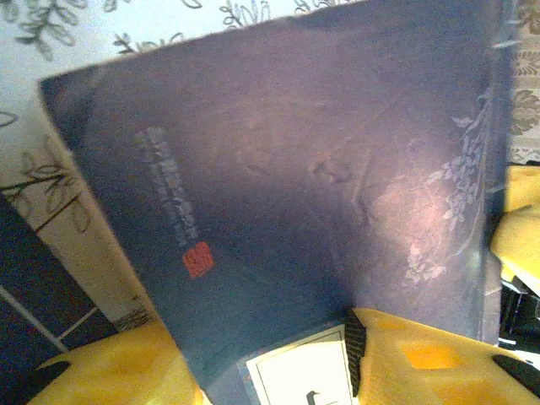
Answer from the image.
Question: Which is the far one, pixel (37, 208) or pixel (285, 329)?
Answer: pixel (285, 329)

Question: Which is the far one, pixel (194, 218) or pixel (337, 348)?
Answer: pixel (337, 348)

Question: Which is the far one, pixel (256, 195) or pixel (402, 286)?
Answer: pixel (402, 286)

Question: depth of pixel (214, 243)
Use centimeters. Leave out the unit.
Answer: 7.1

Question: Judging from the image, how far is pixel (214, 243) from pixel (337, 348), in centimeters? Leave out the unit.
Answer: 5.4

